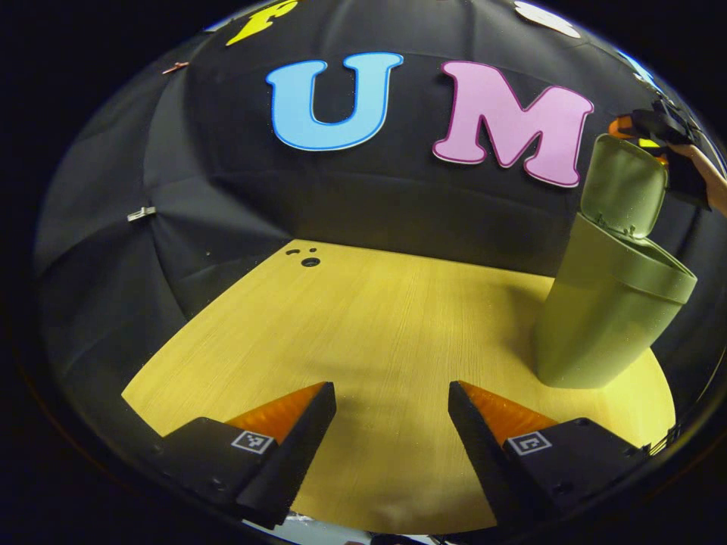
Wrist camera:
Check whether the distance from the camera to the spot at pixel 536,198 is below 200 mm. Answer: no
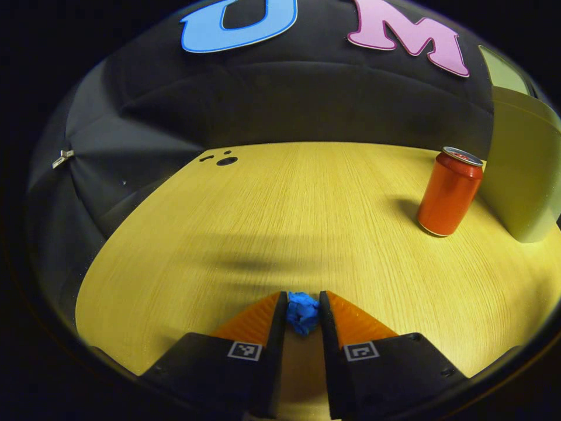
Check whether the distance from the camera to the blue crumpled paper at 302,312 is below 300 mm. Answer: yes
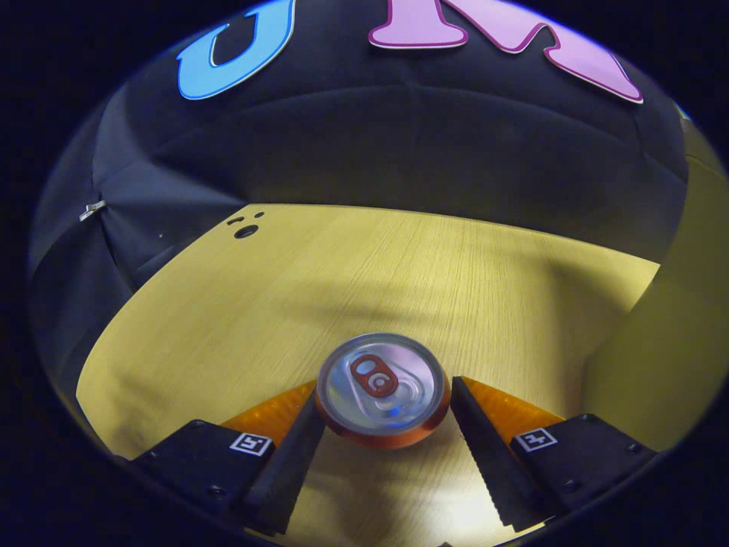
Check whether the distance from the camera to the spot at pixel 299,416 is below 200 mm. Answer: yes
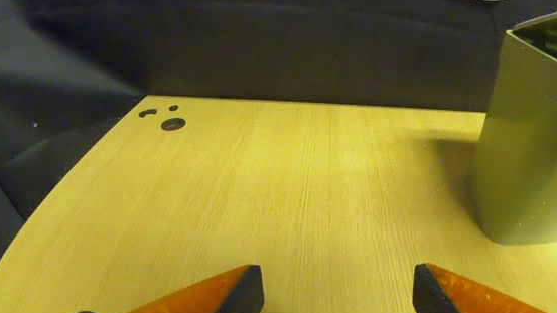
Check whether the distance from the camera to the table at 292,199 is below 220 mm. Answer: no
